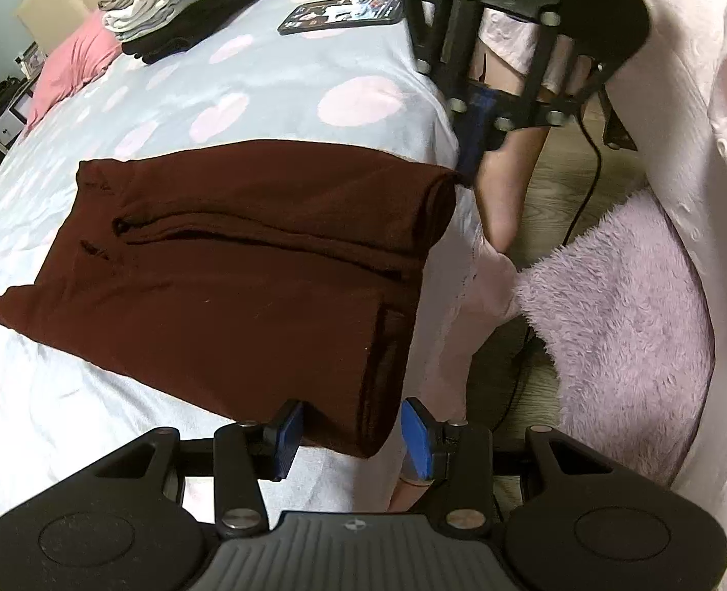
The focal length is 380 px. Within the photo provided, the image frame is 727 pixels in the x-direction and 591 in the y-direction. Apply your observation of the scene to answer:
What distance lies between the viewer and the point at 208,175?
0.261 m

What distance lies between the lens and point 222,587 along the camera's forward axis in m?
0.041

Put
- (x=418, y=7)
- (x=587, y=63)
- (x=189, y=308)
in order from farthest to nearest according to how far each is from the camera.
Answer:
(x=189, y=308) > (x=418, y=7) > (x=587, y=63)

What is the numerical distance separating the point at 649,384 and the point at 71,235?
19.88 inches

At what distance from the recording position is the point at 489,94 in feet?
0.522

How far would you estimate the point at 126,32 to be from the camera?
45.7 cm

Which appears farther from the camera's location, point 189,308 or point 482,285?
point 482,285

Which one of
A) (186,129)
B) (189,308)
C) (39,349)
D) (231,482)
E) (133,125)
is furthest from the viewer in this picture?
(133,125)

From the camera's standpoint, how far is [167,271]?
23.4 centimetres

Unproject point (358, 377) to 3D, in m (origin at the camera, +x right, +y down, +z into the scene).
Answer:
(-0.002, 0.034, 0.157)

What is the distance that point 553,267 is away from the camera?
0.953 ft

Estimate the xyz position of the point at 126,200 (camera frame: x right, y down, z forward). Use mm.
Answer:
(-213, -90, 292)

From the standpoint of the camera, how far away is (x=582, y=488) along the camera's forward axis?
0.060m

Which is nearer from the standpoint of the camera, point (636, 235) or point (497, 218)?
point (636, 235)

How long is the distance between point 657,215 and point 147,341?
0.340 metres

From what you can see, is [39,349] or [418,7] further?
[39,349]

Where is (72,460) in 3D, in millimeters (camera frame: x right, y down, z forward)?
(-215, 118, 201)

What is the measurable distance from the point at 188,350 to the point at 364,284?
0.101 metres

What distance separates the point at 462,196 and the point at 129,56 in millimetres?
890

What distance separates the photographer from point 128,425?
0.200 meters

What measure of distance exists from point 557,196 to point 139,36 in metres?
0.878

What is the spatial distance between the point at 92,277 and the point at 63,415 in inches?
4.60

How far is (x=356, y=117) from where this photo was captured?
0.266 metres
